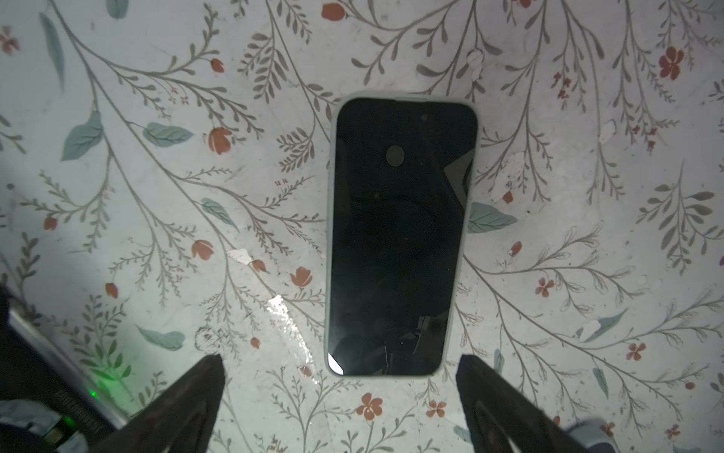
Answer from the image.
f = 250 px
Check: the phone nearer than 0.07 metres to camera?
No

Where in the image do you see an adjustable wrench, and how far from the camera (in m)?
This photo doesn't show any adjustable wrench.

Tell me the distance from the viewpoint to the floral table located at (157, 117). Measure in m.
It's about 0.126 metres away.

What's the 3D distance the point at (601, 87) to the point at (219, 67) in m?
Estimated: 0.195 metres.

